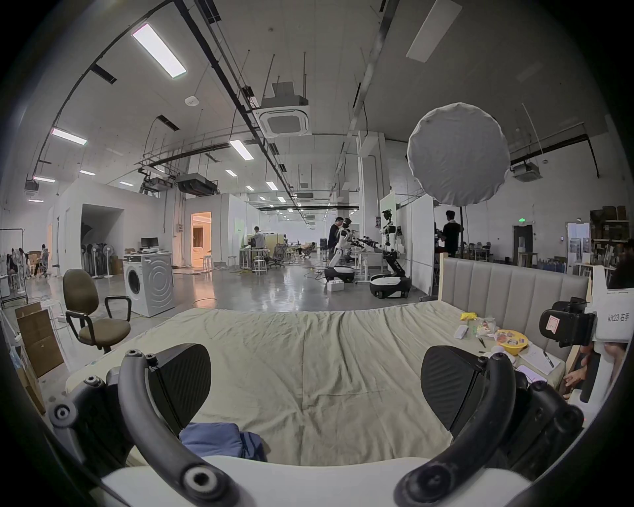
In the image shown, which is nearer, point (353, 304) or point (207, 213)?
point (353, 304)

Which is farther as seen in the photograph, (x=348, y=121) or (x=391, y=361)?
(x=348, y=121)

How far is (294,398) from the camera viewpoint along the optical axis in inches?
17.98

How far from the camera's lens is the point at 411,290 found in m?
3.29

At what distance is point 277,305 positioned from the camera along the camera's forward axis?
9.636 feet

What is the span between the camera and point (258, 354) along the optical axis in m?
0.70

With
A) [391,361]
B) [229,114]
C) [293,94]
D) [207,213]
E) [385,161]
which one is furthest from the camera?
[207,213]

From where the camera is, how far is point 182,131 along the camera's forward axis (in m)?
4.58

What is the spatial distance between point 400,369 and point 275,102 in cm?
385.9

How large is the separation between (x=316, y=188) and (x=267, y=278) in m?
4.86

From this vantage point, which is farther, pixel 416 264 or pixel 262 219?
pixel 262 219

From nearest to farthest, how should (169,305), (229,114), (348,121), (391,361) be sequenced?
(391,361), (169,305), (229,114), (348,121)

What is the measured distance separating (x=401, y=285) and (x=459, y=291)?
1901 mm

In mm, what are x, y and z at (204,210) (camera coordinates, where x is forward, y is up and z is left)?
(6538, 1744, 4519)

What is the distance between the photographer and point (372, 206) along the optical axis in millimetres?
6040

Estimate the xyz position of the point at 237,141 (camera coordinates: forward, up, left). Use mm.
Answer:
(3645, 2658, 1866)

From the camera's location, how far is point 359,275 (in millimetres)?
4776

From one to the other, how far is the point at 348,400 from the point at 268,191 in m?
8.12

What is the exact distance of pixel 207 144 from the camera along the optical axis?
5.43 metres

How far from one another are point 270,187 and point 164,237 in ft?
15.86

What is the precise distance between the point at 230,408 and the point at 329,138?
25.054 ft

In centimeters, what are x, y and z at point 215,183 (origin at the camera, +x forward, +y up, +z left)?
(676.5, 296.4, 424.4)

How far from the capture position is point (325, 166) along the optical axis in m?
7.73
